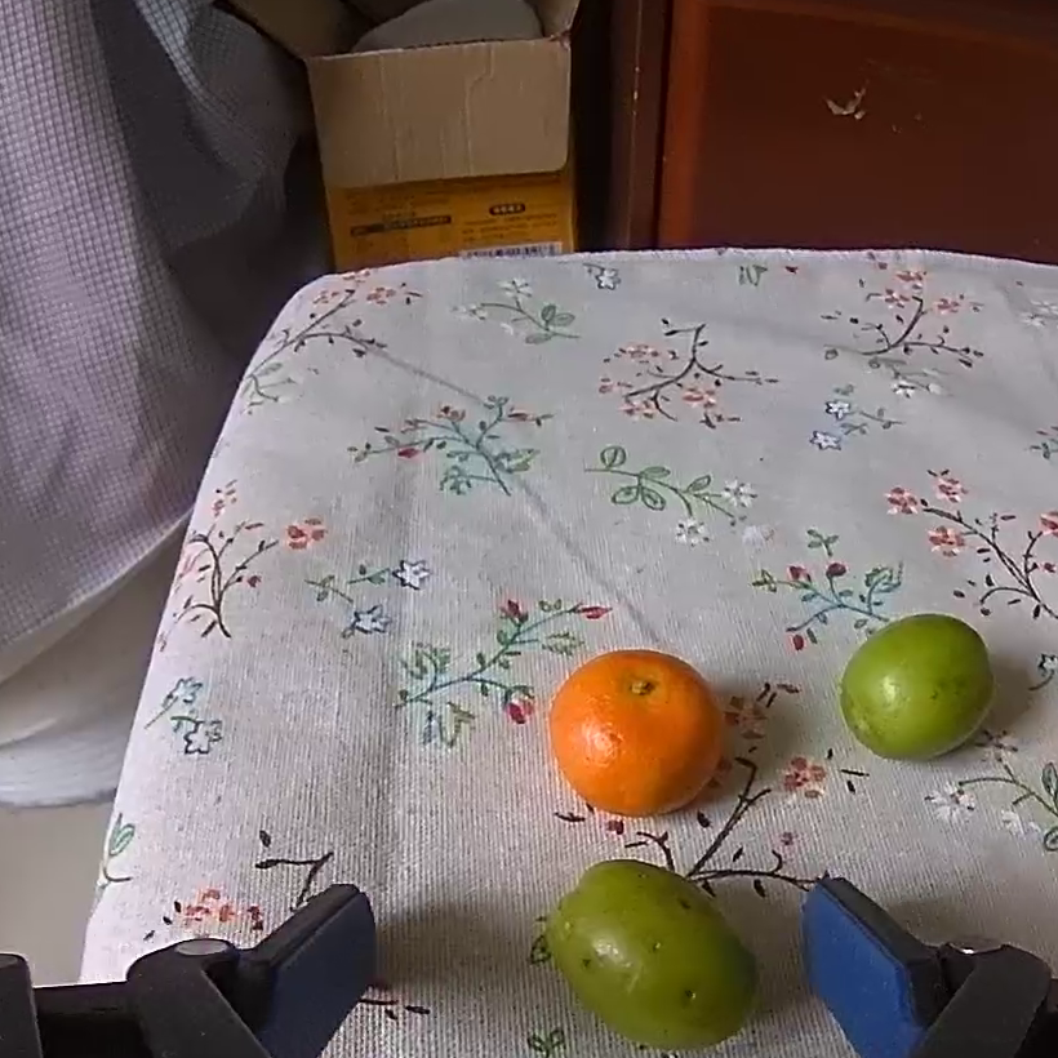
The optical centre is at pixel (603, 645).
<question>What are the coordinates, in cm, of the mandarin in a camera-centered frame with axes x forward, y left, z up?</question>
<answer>(17.3, -0.8, -1.1)</answer>
